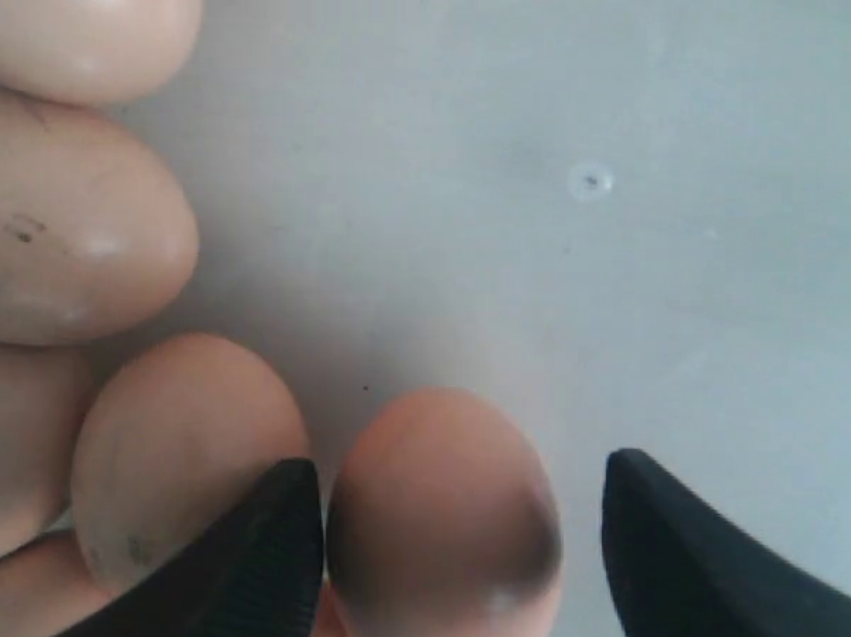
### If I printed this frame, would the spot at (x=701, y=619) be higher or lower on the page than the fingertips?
lower

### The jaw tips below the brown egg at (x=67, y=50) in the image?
yes

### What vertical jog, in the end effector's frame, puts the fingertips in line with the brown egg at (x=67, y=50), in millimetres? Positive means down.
-73

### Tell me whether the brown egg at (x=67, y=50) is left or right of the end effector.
left

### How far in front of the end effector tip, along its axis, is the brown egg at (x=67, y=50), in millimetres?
8

